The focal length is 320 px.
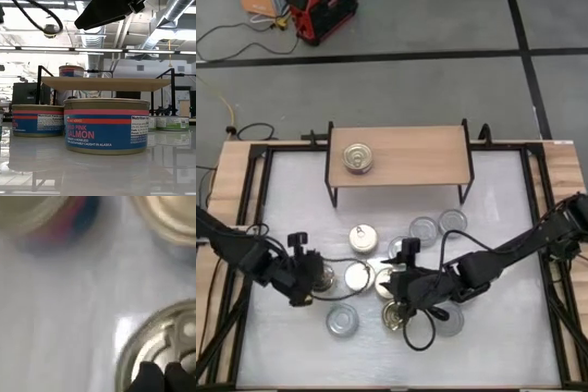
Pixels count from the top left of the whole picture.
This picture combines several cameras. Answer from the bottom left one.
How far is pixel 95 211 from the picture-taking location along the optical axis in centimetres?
22.3

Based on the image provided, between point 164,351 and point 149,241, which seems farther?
point 149,241

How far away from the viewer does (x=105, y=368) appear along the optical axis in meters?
0.202

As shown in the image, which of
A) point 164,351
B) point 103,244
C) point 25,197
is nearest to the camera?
point 164,351

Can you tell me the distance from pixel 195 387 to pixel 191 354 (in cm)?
5.4

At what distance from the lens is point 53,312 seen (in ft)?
0.730

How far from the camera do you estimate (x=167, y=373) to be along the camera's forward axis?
0.302ft

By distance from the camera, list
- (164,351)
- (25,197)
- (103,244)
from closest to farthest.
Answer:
(164,351)
(25,197)
(103,244)

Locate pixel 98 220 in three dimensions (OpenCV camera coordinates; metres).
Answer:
(0.001, -0.051, 0.227)

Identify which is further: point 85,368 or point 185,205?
point 85,368

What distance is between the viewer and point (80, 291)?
0.220 m

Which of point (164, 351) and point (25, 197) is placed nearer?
point (164, 351)

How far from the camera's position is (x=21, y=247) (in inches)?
9.52

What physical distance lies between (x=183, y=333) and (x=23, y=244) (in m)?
0.151

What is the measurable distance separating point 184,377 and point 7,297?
6.91 inches

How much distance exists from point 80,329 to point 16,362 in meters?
0.052

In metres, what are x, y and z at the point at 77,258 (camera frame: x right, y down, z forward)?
(-0.014, -0.024, 0.226)

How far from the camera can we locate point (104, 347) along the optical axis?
206 mm

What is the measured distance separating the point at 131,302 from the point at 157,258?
0.110 feet

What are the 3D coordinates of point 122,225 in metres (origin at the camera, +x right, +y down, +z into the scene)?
(0.017, -0.046, 0.221)

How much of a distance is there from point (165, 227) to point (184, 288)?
0.164 ft

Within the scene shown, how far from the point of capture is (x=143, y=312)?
0.203 m

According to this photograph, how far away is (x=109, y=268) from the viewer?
21.7cm
